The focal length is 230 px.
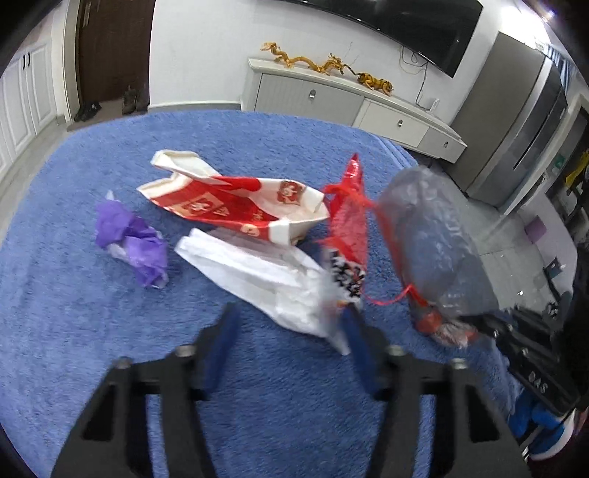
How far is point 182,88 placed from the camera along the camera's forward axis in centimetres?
98.0

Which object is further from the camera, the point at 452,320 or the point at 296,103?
the point at 296,103

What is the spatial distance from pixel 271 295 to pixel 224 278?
3.0 cm

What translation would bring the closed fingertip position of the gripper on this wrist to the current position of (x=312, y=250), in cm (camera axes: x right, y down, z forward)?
(1.6, -3.3, 4.0)

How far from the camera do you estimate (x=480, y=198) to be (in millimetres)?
1564

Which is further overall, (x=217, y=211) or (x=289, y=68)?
(x=289, y=68)

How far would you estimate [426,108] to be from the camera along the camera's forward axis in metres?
1.338

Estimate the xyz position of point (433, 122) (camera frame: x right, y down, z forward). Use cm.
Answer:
(99.1, -88.1, 117.5)

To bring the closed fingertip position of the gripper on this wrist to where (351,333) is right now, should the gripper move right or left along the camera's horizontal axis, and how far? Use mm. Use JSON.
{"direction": "right", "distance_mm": 28}

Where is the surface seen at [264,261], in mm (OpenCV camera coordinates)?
(-16, 8, 130)

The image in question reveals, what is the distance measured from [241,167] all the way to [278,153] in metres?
0.051

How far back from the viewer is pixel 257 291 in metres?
0.128

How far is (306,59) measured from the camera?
0.911 m

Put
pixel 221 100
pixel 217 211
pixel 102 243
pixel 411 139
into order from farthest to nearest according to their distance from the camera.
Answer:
pixel 411 139, pixel 221 100, pixel 217 211, pixel 102 243

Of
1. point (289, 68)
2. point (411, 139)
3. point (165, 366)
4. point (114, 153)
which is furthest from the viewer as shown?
point (411, 139)

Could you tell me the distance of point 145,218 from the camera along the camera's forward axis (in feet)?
0.491

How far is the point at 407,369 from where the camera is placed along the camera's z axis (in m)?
0.062

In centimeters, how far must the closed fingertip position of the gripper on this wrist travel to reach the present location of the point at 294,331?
1.6

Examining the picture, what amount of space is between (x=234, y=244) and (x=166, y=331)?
0.070 meters

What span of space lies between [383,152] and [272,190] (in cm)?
24.9

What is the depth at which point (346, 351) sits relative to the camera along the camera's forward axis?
0.128m

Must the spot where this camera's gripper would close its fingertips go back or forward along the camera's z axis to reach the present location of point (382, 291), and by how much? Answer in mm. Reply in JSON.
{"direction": "forward", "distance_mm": 33}

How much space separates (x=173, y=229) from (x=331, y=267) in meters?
0.114

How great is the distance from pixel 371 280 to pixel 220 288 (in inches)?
4.36

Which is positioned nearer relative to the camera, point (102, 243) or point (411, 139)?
point (102, 243)

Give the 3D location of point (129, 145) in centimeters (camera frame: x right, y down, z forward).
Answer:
(-18.9, -12.0, 19.3)

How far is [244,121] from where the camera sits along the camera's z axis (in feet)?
0.856
